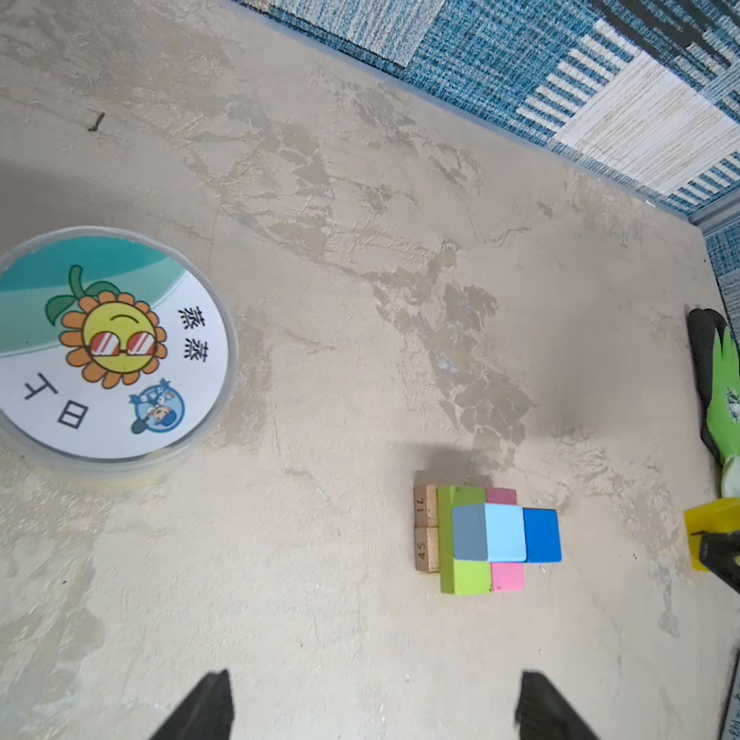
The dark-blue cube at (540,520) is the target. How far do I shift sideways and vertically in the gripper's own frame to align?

The alignment correction needed for the dark-blue cube at (540,520) in the tool frame is 0.102 m right and 0.100 m down.

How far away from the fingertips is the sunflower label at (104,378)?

roughly 0.121 m

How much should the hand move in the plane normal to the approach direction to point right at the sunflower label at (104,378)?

The in-plane displacement from the gripper axis to the sunflower label at (104,378) amounts to 0.089 m left and 0.024 m up.

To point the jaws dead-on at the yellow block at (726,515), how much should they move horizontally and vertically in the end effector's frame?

The in-plane displacement from the gripper axis to the yellow block at (726,515) amounts to 0.197 m right and 0.082 m down.

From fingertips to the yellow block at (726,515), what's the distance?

Around 0.253 m, I'd say.

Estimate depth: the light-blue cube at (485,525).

It's roughly 0.256 m from the lens.

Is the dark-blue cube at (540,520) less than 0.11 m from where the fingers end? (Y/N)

N

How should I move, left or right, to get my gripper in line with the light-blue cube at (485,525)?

I'd say right.

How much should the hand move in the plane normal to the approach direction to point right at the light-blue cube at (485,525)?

The gripper should go 0.064 m right and 0.088 m down.

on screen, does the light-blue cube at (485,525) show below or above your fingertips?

The light-blue cube at (485,525) appears above the fingertips in the shot.

